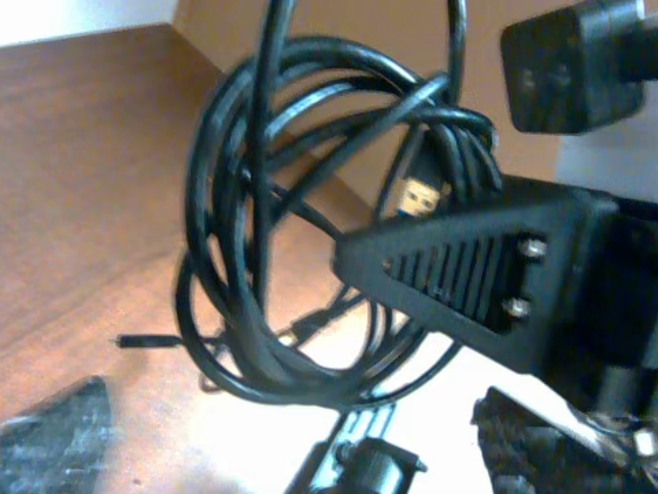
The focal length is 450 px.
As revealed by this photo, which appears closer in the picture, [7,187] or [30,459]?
[30,459]

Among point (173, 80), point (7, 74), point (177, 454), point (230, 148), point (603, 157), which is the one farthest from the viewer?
point (173, 80)

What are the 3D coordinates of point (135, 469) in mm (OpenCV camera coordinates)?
(-193, 221, 428)

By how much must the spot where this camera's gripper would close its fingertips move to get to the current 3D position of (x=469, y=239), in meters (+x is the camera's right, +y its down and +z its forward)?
(0.052, -0.036, 0.053)

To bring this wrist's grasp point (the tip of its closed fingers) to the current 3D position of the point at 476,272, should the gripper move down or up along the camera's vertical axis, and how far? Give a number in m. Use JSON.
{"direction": "up", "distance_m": 0.025}

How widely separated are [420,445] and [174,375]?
0.36m

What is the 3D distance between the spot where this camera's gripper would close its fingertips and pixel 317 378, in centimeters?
6.9

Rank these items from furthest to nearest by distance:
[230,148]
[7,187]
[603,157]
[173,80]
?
[173,80]
[7,187]
[603,157]
[230,148]

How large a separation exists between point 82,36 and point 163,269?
492 mm

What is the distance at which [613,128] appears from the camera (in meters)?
0.17

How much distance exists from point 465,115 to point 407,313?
71 millimetres

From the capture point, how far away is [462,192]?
15.9 centimetres

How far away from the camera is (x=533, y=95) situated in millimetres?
172

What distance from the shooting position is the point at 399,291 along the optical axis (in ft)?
0.50

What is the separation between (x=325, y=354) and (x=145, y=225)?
1.016 feet

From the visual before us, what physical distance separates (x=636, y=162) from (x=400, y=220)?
0.278 feet

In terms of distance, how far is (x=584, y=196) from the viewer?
147 mm

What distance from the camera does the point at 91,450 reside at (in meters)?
0.08

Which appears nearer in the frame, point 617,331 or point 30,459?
point 30,459

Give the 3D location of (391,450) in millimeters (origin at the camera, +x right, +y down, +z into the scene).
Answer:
(56, 186, 408)

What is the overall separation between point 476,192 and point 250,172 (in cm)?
8.1

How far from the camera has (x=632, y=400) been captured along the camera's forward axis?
5.47 inches

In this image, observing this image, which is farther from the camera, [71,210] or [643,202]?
[71,210]

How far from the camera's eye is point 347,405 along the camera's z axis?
174mm

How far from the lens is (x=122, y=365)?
0.48m

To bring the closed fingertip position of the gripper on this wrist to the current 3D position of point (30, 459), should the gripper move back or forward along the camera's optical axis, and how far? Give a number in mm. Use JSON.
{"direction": "back", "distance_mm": 31}

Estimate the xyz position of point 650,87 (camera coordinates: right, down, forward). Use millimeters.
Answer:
(106, -53, 152)
